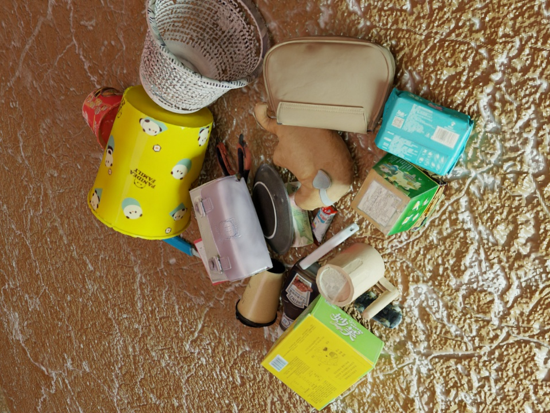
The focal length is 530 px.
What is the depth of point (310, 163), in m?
0.890
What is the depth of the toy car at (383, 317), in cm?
95.9
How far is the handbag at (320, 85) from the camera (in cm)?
84.4
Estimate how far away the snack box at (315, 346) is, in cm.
103.9
